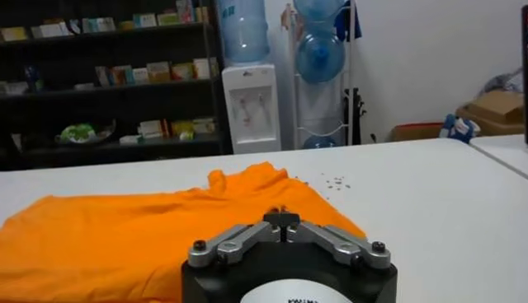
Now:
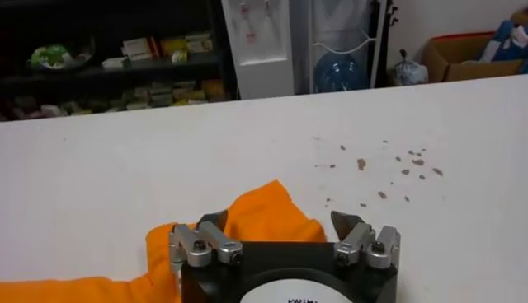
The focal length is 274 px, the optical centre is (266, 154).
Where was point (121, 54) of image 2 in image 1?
[137, 133]
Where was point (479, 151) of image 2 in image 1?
[375, 177]
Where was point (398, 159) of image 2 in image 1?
[327, 182]
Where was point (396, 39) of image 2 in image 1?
[366, 126]
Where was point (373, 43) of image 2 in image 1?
[347, 128]
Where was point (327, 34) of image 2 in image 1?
[309, 121]
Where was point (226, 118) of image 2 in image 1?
[225, 163]
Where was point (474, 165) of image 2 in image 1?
[369, 183]
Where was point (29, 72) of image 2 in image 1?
[55, 145]
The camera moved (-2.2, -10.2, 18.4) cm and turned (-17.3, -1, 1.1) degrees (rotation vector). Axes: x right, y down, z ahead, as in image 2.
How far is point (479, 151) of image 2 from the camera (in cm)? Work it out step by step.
Match in image 1: (375, 177)
Lens distortion: small
Without the rotation = (375, 177) rotated by (17.3, 1, -1.1) degrees = (383, 91)
Shift in x = 383 − 479 = -96 px
Pixels from centre = 383 − 266 = 117 px
Depth = (focal length × move right − pixels from centre × move ahead) / shift = (274 × (-2.2) − 117 × 18.4) / (-96) = (-602.8 − 2152.8) / (-96) = -2755.6 / (-96) = 28.7 cm
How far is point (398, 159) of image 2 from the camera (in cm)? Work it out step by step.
Match in image 1: (327, 182)
Lens distortion: small
Without the rotation = (327, 182) rotated by (17.3, 1, -1.1) degrees = (333, 97)
Shift in x = 333 − 398 = -65 px
Pixels from centre = 333 − 266 = 67 px
Depth = (focal length × move right − pixels from centre × move ahead) / shift = (274 × (-2.2) − 67 × 18.4) / (-65) = (-602.8 − 1232.8) / (-65) = -1835.6 / (-65) = 28.2 cm
